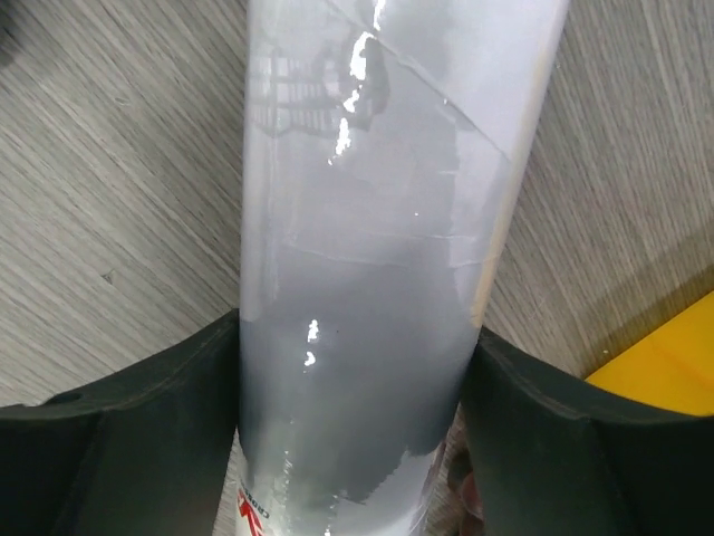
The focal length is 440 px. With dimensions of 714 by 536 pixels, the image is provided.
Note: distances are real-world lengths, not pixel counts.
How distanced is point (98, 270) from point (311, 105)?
9.7 centimetres

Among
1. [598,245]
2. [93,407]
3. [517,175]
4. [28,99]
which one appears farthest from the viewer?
[598,245]

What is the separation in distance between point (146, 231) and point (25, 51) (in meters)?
0.053

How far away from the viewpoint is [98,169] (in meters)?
0.123

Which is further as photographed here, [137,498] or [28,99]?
[28,99]

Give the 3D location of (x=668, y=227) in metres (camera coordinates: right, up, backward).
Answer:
(0.129, 0.017, -0.180)

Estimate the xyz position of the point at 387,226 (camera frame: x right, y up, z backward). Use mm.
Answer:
(5, 8, -83)

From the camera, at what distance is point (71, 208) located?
0.125 metres

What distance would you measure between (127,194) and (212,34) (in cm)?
5.1

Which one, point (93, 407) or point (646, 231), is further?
point (646, 231)

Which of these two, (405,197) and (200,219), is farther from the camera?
(200,219)

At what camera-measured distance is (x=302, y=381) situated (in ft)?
0.321

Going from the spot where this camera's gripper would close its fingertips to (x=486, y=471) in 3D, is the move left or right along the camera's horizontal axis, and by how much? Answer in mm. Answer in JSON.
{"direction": "right", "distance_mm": 33}

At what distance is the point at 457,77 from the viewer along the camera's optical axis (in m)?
0.074

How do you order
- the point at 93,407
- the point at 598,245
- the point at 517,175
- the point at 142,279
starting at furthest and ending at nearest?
the point at 598,245 > the point at 142,279 > the point at 517,175 > the point at 93,407

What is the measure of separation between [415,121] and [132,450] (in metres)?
0.070

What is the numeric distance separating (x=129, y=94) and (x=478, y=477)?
0.135 metres

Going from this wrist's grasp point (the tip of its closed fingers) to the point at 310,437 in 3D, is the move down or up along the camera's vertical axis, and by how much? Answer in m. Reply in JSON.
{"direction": "down", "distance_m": 0.022}

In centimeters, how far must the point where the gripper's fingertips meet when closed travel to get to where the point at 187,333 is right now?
5.6

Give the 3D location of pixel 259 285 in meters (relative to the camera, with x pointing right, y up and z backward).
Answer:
(-0.022, -0.004, -0.097)

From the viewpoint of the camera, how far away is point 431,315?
0.092 m

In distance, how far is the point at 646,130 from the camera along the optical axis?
6.21 inches

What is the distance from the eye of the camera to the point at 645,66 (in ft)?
0.482

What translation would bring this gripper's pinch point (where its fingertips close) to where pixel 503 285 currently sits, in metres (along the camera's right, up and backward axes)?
(0.060, 0.011, -0.023)

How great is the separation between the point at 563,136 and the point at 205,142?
0.119 m

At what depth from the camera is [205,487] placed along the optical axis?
0.323 feet

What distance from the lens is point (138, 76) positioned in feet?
0.379
